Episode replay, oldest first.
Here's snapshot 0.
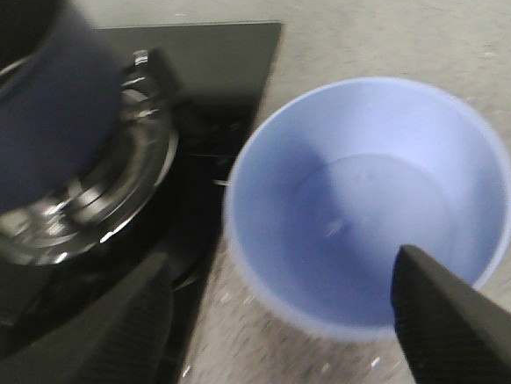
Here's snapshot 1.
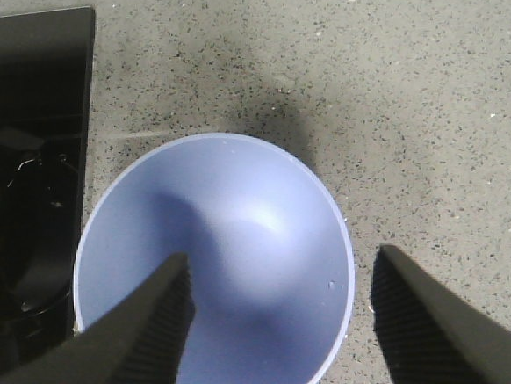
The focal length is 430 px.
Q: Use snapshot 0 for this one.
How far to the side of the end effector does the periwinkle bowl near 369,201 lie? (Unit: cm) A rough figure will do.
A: Right 6 cm.
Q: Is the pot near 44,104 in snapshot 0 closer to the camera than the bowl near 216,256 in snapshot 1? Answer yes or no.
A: Yes.
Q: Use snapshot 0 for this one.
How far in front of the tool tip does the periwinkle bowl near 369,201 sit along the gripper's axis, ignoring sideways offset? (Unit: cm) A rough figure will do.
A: 16 cm.
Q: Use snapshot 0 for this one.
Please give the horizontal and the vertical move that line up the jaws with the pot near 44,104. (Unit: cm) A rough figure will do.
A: Left 14 cm, up 2 cm.
